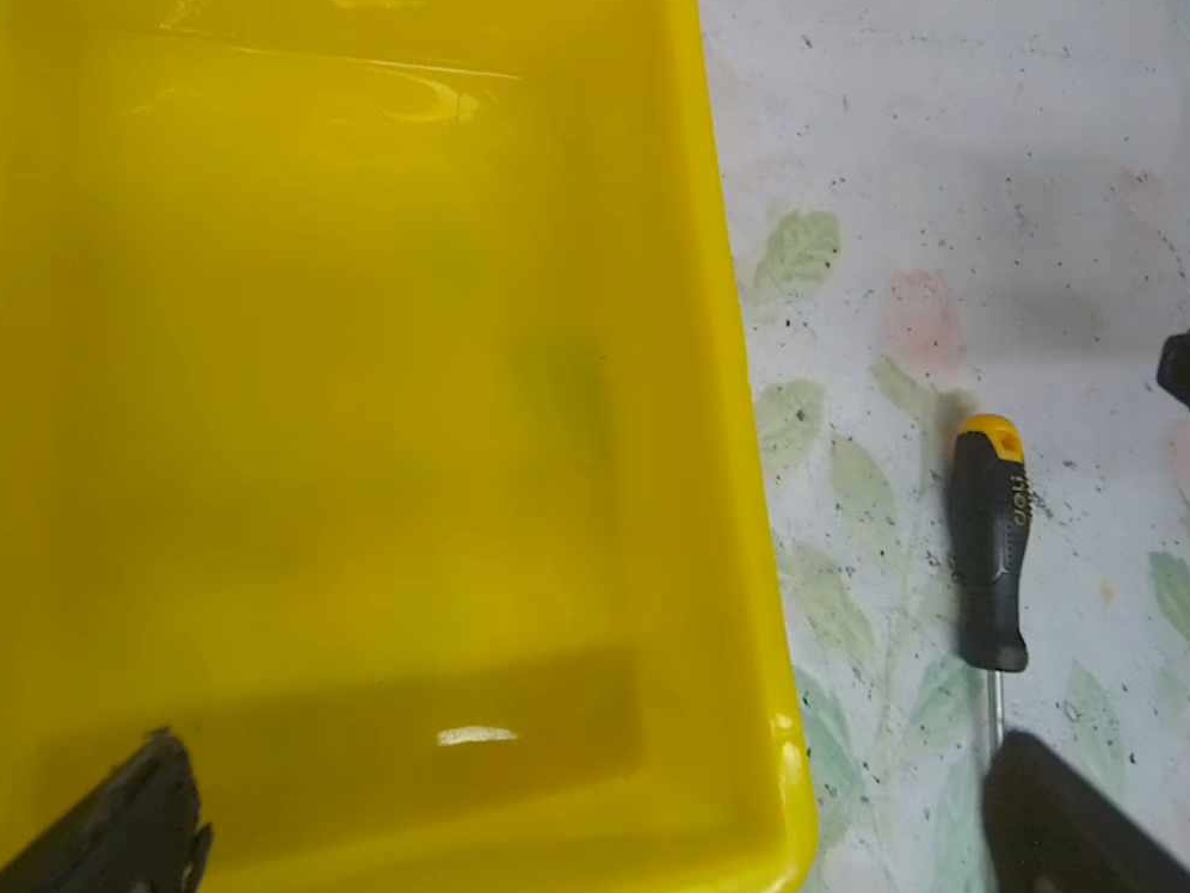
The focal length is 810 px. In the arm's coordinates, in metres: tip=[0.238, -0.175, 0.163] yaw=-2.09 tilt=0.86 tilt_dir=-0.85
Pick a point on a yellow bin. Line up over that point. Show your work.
Yellow bin: pixel (332, 500)
Where the gripper would land: (401, 703)
Offset right in the image: about -0.023 m
Offset up in the image: about 0.051 m
Image right, in the arm's axes = (cos(yaw), sin(yaw)) = (cos(-2.09), sin(-2.09)) = (-0.496, -0.868)
Image up, in the arm's axes = (-sin(yaw), cos(yaw)) = (0.868, -0.496)
Move = offset right * image right + offset up * image up = -0.023 * (-0.496, -0.868) + 0.051 * (0.868, -0.496) = (0.056, -0.005) m
Target = tip + move = (0.238, -0.175) + (0.056, -0.005) = (0.294, -0.180) m
Length of the move = sqrt(0.056^2 + (-0.005)^2) = 0.056 m
Lined up before the move (within 0.02 m)? 0.056 >= 0.02, so no
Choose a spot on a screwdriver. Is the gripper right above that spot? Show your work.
Screwdriver: pixel (985, 456)
Where the gripper would land: (401, 703)
Offset right in the image: about 0.203 m
Offset up in the image: about 0.074 m
Image right, in the arm's axes = (cos(yaw), sin(yaw)) = (cos(-2.09), sin(-2.09)) = (-0.496, -0.868)
Image up, in the arm's axes = (-sin(yaw), cos(yaw)) = (0.868, -0.496)
Move = offset right * image right + offset up * image up = 0.203 * (-0.496, -0.868) + 0.074 * (0.868, -0.496) = (-0.036, -0.213) m
Target = tip + move = (0.238, -0.175) + (-0.036, -0.213) = (0.202, -0.388) m
Length of the move = sqrt((-0.036)^2 + (-0.213)^2) = 0.216 m
Lined up (within 0.02 m)? 0.216 >= 0.02, so no
